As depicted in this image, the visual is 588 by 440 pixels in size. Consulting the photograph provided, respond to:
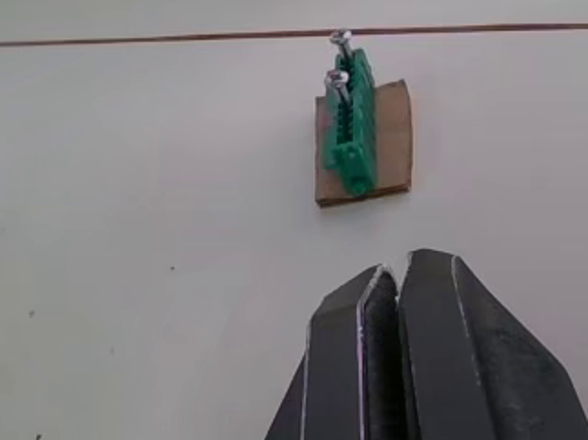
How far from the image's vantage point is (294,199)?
0.191 meters

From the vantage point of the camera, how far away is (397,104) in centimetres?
19.8

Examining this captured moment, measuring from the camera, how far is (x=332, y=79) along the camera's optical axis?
186mm

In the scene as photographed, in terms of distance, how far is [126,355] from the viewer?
0.583ft

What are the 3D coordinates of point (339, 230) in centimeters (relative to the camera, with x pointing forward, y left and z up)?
(17.8, -1.2, -0.3)

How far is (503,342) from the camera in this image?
0.229 feet

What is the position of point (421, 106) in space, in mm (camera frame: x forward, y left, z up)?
(205, -37, 33)

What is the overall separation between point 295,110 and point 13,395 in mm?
110

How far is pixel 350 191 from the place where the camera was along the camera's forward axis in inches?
7.07

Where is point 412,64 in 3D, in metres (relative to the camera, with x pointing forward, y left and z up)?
(0.220, -0.037, 0.048)

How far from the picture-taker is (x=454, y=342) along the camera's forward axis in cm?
7.0

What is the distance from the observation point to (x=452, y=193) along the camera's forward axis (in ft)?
0.590

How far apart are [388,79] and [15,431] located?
0.141 meters

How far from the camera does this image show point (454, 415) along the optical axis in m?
0.062
